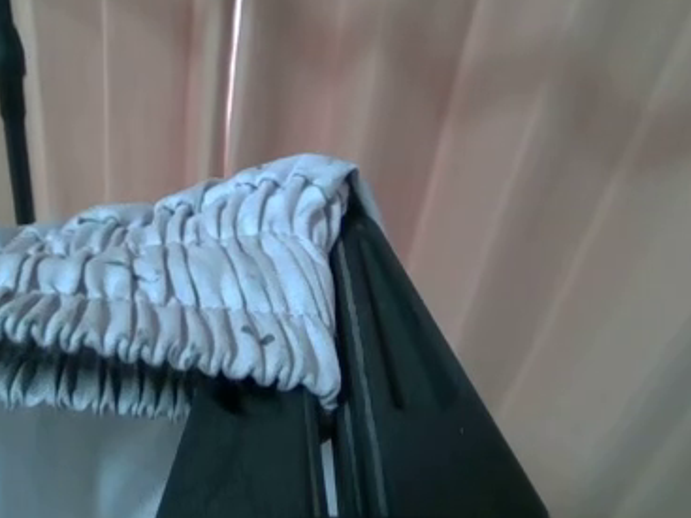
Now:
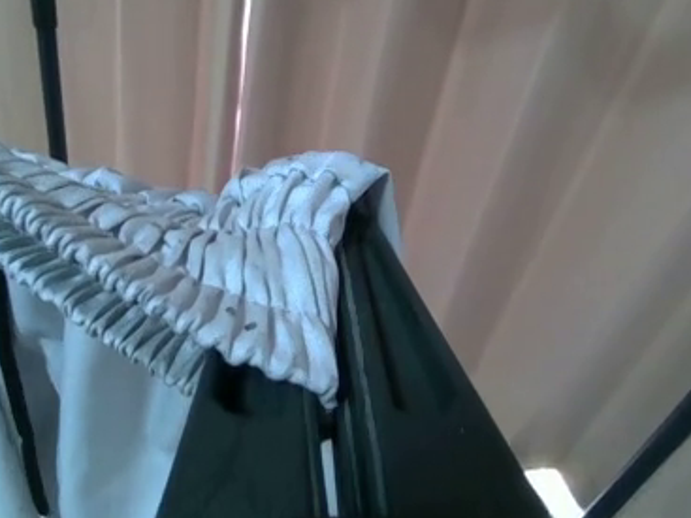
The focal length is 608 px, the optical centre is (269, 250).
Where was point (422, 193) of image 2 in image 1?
[418, 272]
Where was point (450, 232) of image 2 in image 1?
[451, 312]
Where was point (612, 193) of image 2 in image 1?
[620, 268]
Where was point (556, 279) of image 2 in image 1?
[566, 359]
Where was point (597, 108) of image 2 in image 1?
[597, 182]
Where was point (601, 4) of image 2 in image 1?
[593, 77]
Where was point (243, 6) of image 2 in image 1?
[223, 88]
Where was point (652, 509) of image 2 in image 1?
out of view
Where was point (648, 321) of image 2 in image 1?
[669, 401]
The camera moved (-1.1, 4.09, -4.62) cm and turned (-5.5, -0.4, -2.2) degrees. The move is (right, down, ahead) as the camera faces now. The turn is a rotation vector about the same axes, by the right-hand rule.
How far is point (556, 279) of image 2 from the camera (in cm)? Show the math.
Same point in image 1: (566, 359)
Lens distortion: small
With the camera's turn undone = (566, 359) rotated by (5.5, 0.4, 2.2) degrees = (564, 311)
Parallax in y = 311 - 279 = 32 px
Pixels from centre = 311 - 250 = 61 px
Depth = (focal length · move down - pixels from centre · move ahead) / parallax = (608 · 4.09 - 61 · (-4.62)) / 32 = (2486.72 - (-281.82)) / 32 = 2768.54 / 32 = 86.5 cm
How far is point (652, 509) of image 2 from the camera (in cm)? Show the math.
Same point in image 1: out of view, so can't triangulate
Estimated depth ≈ 101.0 cm
